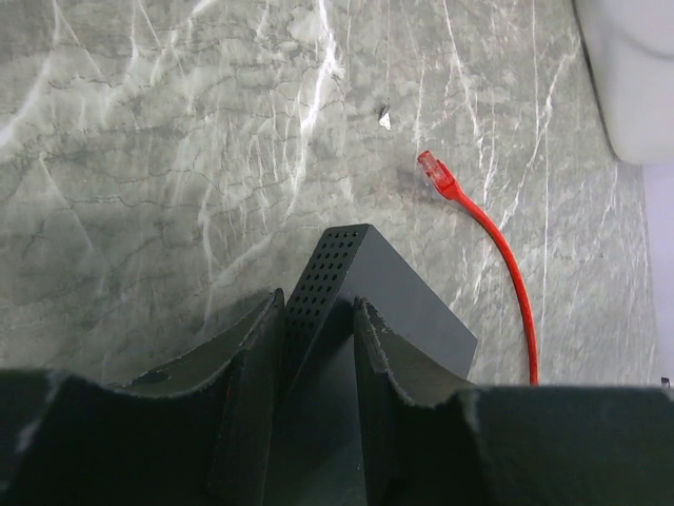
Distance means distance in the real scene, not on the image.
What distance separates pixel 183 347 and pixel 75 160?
6.4 cm

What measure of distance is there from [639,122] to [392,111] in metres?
0.387

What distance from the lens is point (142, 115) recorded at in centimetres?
12.7

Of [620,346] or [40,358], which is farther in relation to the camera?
[620,346]

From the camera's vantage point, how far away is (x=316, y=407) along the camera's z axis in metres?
0.144

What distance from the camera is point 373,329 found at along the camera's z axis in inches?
4.27

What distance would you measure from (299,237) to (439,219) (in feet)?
0.336

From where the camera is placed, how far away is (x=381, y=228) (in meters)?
0.202

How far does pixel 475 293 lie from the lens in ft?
0.856

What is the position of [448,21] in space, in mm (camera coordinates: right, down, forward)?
(69, -144, 252)

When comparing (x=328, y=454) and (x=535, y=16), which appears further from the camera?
(x=535, y=16)

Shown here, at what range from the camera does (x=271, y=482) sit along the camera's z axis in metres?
0.134

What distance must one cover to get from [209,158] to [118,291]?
0.174 feet

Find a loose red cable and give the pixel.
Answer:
[510,260]

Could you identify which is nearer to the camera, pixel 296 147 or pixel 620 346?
pixel 296 147

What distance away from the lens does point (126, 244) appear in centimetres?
12.3

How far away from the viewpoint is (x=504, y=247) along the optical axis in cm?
29.0

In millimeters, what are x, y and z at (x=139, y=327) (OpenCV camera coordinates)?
(-60, 22, 125)
